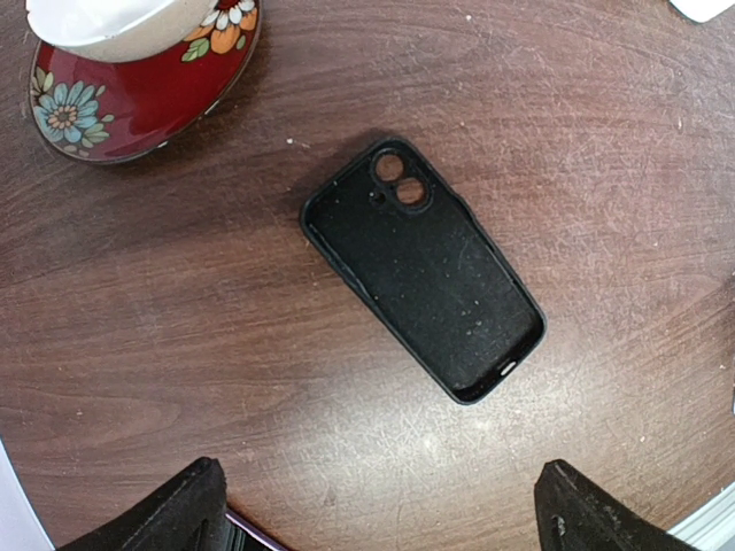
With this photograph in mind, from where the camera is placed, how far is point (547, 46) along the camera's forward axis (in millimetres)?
215

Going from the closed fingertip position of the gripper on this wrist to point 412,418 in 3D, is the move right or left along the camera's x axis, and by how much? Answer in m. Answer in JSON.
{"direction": "right", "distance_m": 0.020}

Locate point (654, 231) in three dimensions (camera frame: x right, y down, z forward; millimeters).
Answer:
(208, -42, 239)

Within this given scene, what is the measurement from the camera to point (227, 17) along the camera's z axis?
0.17 metres

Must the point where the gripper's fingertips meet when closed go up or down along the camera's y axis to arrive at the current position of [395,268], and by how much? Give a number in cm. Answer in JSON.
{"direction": "up", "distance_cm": 6.4}

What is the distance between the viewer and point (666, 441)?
0.860 ft

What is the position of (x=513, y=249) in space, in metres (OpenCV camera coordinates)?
(0.082, -0.023, 0.223)

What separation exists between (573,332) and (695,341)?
14.9cm

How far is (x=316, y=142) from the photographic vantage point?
20.1 centimetres

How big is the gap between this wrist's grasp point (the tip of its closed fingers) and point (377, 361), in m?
0.12

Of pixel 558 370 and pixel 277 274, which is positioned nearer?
pixel 277 274

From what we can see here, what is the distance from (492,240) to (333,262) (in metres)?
0.09

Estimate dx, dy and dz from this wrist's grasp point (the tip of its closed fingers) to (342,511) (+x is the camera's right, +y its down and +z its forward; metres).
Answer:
(-0.024, 0.093, 0.130)

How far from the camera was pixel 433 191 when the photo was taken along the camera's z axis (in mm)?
210

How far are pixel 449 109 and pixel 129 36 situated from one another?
0.578 ft

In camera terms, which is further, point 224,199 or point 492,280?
point 492,280

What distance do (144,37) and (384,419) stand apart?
0.24m

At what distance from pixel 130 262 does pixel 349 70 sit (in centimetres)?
16.9

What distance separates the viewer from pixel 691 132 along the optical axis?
0.24 meters

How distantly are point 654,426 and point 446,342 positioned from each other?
0.712ft

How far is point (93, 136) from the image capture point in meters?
0.17

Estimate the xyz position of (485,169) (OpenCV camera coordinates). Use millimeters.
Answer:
(64, -70, 216)

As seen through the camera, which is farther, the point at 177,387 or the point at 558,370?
the point at 558,370

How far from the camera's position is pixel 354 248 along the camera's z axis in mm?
207

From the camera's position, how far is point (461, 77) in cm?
20.9
